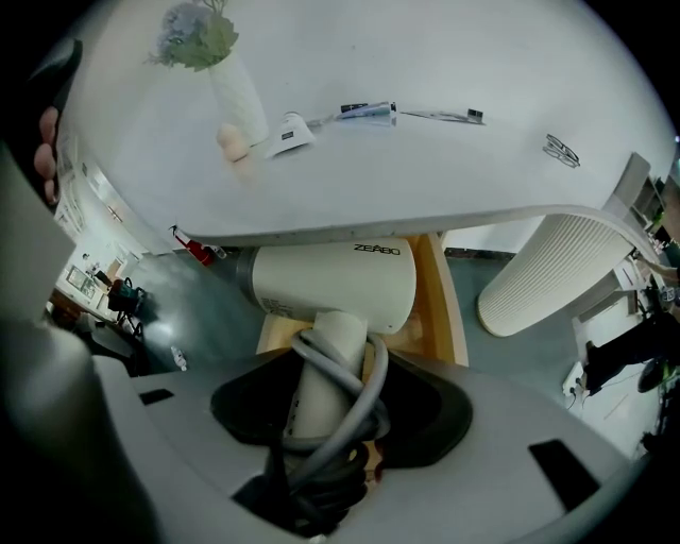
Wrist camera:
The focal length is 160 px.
The hair dryer at pixel (334, 279) sits 8.3 cm from the camera.
Point (309, 270) has a depth from the camera of 8.5 cm.
The distance from the camera to point (313, 358) is 7.1 cm.
Relative to the camera, point (343, 309) sits at a depth of 8.6 cm.
The picture puts point (381, 315) at a depth of 8.5 cm.
A straight line from point (381, 315) to the hair dryer at pixel (334, 279) would be 3.3 cm long.
The distance of point (313, 358) from point (369, 307) is about 3.8 cm.
